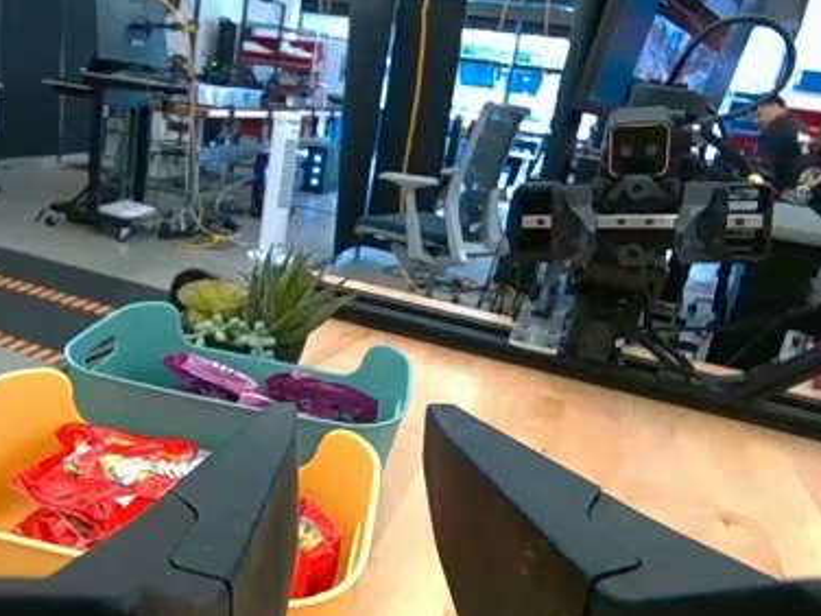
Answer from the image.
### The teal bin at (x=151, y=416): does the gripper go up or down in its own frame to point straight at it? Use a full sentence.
To aim directly at the teal bin at (x=151, y=416), the end effector must shift, in its own frame, down.

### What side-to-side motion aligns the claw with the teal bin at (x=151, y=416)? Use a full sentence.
Measured left/right from the fingertips, the teal bin sits 9.7 centimetres to the left.

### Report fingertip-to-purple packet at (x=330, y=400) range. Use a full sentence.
The gap between the jaw tips and the purple packet at (x=330, y=400) is about 34.0 centimetres.

